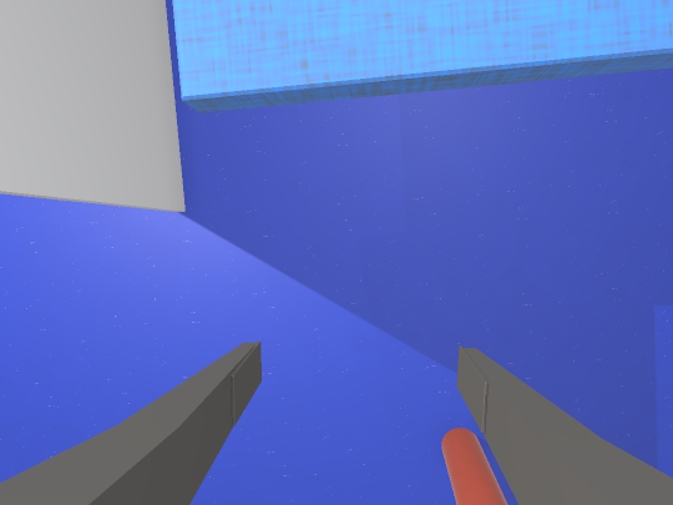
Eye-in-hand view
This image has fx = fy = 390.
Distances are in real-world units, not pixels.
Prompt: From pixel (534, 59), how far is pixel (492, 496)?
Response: Around 71.9 centimeters.

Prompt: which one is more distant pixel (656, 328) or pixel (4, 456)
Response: Pixel (4, 456).

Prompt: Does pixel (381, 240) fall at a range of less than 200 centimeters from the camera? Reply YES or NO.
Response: YES.

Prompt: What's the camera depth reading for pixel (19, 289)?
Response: Around 102.6 centimeters.

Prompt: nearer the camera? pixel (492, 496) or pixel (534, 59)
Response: Pixel (534, 59).

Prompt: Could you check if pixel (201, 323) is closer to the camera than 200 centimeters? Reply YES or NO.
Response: YES.

